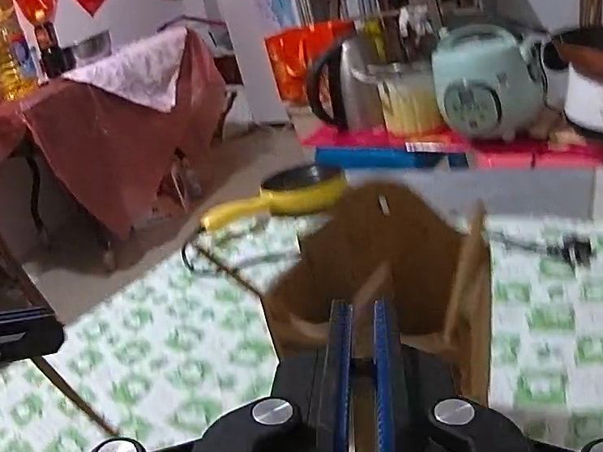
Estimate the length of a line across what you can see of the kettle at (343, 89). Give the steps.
Physical size ≈ 22.0 cm
Opposite edges: (339, 40), (347, 130)
Size in the image = √((347 - 339)² + (130 - 40)²) = 90 px
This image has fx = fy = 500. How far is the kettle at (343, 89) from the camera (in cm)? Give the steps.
Depth = focal length × physical size / size in the image = 500 × 22.0 / 90 = 122.2 cm
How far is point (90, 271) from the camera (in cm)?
177.7
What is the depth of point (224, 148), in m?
2.80
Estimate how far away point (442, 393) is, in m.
0.09
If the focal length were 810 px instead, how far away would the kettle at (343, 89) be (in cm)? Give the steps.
Depth = focal length × physical size / size in the image = 810 × 22.0 / 90 = 198.0 cm
